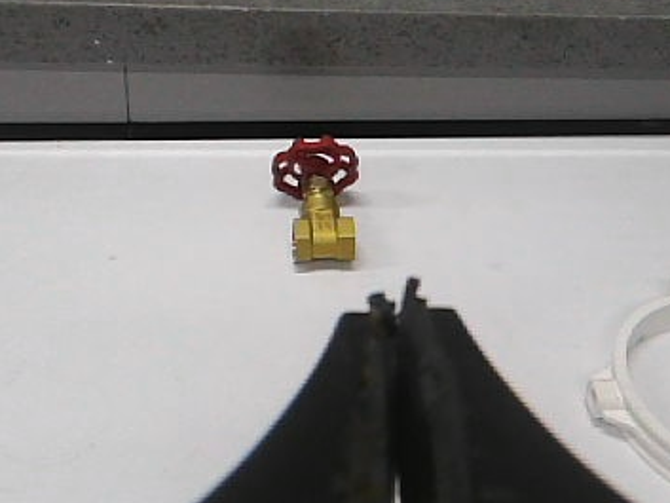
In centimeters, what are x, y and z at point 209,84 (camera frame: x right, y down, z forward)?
(-8.1, -10.7, 59.7)

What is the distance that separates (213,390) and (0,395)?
95 millimetres

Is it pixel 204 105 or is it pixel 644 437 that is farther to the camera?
pixel 204 105

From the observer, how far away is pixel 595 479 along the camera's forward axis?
0.266 feet

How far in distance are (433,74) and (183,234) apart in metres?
0.192

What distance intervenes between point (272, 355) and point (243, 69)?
0.672 feet

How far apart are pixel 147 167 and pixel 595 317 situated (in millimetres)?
287

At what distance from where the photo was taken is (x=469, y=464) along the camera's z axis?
0.083 m

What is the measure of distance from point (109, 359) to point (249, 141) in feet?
0.677

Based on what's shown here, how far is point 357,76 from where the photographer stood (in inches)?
23.71

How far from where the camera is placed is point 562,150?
0.630 m

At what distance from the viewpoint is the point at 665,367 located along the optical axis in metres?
0.476

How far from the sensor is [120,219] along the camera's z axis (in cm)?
55.0

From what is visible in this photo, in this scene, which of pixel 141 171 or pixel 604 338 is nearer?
pixel 604 338

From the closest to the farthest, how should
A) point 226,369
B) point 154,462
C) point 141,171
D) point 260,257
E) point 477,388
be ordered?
point 477,388, point 154,462, point 226,369, point 260,257, point 141,171

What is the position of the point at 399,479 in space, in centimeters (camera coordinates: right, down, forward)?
(0.8, 2.8, 11.8)

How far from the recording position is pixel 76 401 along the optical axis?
445 millimetres

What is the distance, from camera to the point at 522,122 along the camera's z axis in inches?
25.21

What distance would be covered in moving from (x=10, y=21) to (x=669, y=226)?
414 mm

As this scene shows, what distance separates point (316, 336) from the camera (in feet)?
1.586

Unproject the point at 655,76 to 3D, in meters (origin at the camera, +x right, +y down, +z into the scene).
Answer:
(0.220, -0.119, 0.621)

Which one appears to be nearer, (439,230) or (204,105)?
(439,230)

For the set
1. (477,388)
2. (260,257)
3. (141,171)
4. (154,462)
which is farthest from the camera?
(141,171)
